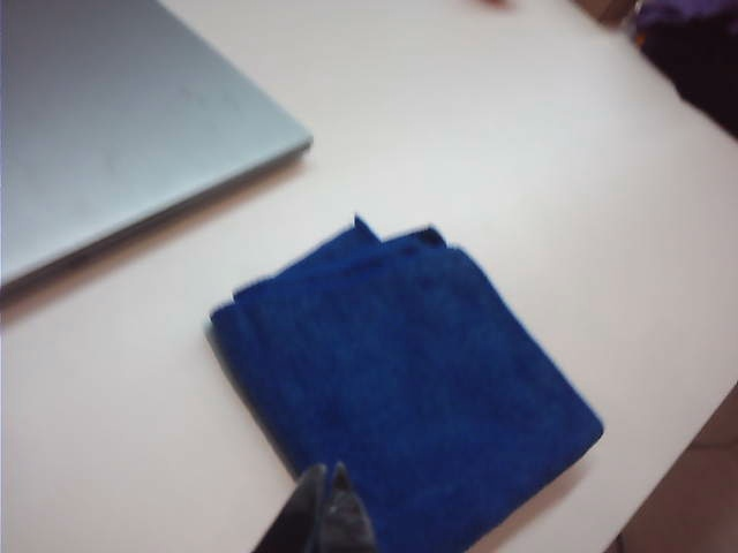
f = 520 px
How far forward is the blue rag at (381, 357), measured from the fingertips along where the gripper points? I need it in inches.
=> 6.0
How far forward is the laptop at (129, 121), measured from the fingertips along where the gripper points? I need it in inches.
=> 9.6
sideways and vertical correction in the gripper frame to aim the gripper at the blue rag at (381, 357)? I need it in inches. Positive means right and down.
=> 0.4, 3.5
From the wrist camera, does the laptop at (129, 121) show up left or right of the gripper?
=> left
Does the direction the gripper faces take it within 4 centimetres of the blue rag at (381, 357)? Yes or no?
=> No.
